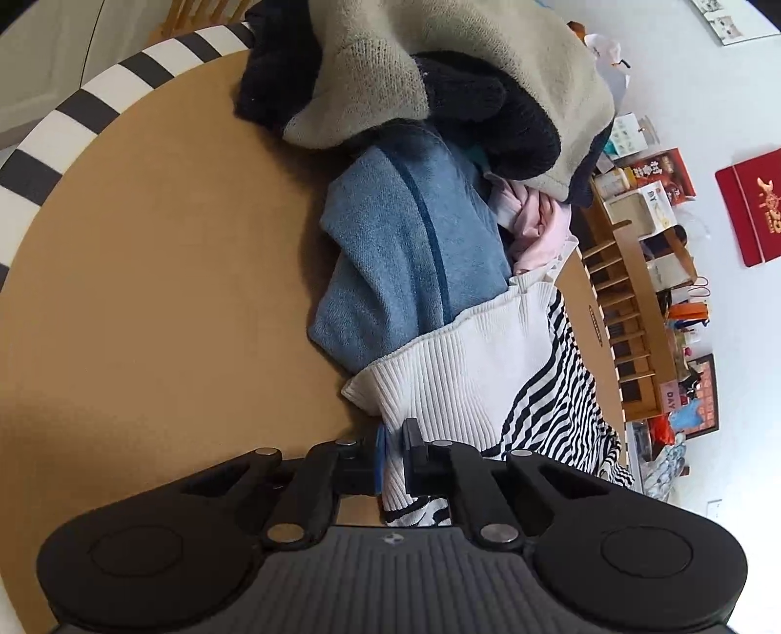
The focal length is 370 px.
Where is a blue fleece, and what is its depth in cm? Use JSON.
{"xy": [416, 234], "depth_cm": 15.3}
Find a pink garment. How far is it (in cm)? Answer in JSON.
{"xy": [538, 221], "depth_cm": 27.9}
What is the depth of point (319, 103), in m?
0.14
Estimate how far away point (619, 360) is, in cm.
89.0
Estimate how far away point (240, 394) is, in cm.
12.4
